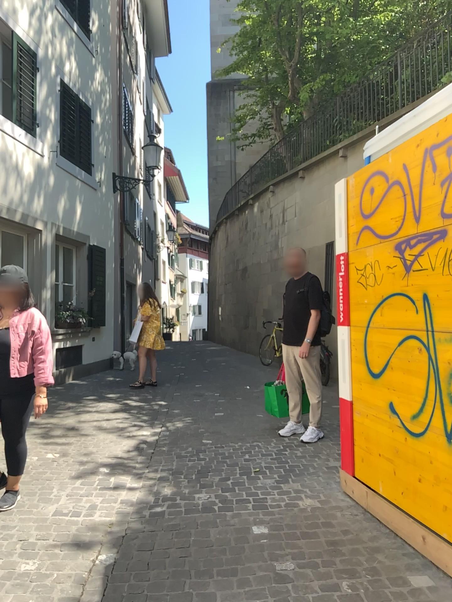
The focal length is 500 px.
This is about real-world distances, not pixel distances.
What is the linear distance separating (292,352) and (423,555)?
8.53 feet

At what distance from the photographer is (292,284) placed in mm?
4941

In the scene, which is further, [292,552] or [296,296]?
[296,296]

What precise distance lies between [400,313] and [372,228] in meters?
0.60

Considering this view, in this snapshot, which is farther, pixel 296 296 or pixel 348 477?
pixel 296 296

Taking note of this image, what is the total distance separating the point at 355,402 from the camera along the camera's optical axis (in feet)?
11.0

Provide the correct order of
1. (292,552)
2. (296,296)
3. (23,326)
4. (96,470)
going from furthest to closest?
(296,296), (96,470), (23,326), (292,552)

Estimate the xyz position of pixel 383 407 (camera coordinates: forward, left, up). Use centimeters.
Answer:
(295, -92, -63)

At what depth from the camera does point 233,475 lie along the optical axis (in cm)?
385

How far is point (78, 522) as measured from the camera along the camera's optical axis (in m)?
3.10

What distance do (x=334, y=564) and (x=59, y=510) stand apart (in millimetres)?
1790

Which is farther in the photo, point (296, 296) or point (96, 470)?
point (296, 296)

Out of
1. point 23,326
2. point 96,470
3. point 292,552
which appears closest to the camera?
point 292,552

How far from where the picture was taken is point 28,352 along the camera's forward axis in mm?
3260

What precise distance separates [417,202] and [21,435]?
9.23 feet

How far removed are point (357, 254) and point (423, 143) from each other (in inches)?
36.4

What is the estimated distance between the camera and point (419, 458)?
103 inches

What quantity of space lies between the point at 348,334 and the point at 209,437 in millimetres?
2165

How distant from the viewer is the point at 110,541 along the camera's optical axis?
2.85m

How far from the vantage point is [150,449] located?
462 centimetres

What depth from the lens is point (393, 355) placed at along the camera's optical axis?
2.86 m

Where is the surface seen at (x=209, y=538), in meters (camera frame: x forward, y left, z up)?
(2.83, 0.10, -1.35)

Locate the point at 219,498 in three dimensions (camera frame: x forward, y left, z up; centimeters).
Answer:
(340, 5, -134)
